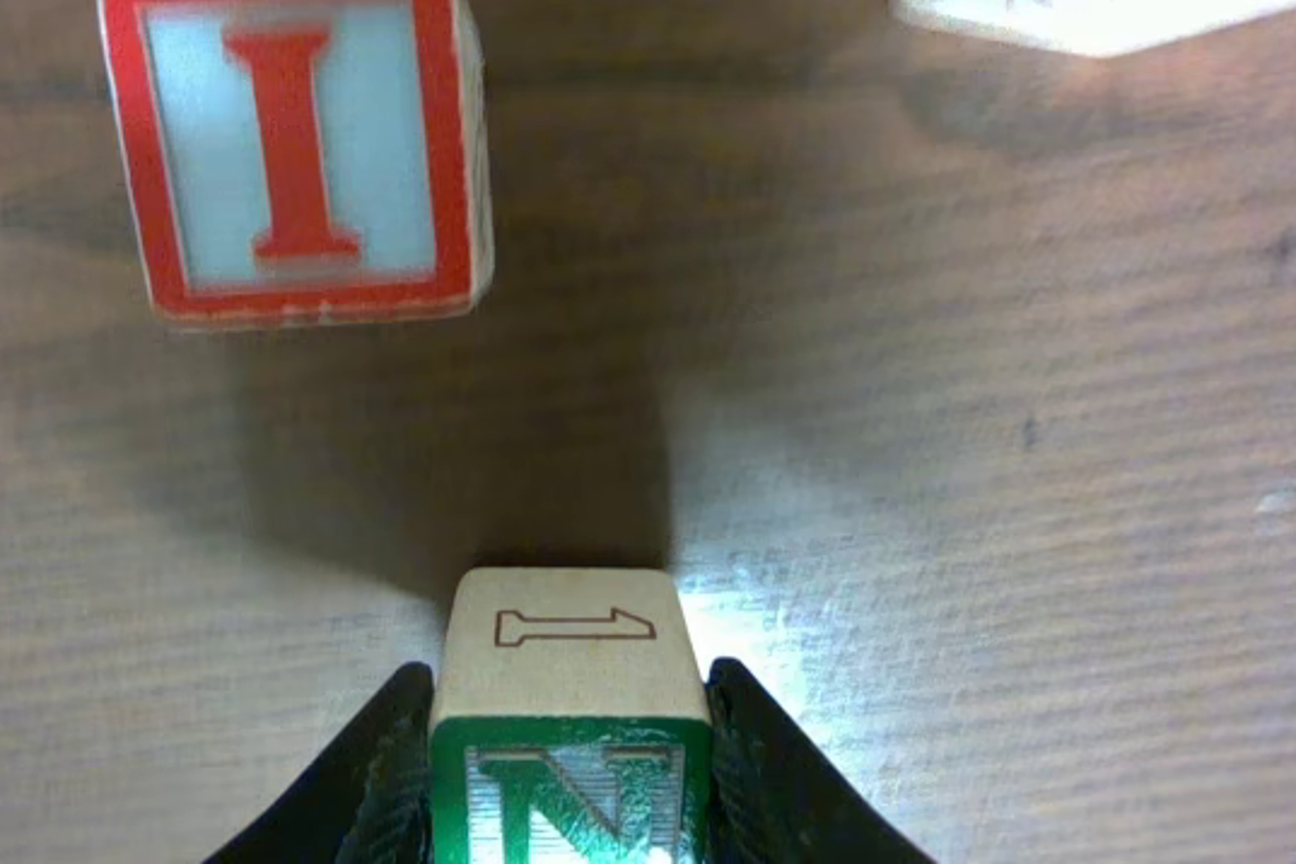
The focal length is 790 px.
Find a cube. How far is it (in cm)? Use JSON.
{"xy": [568, 744], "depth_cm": 7.8}
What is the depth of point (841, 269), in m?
0.101
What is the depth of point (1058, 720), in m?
0.120
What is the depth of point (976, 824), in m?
0.125
